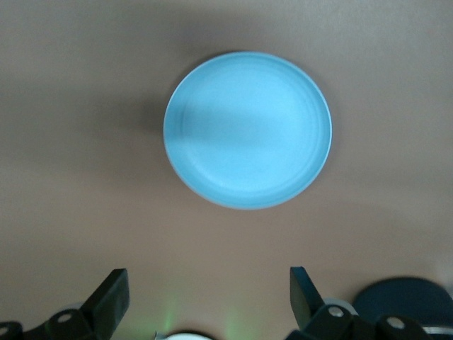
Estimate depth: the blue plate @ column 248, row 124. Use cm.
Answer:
33.7 cm
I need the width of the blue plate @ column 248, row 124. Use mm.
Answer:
200 mm
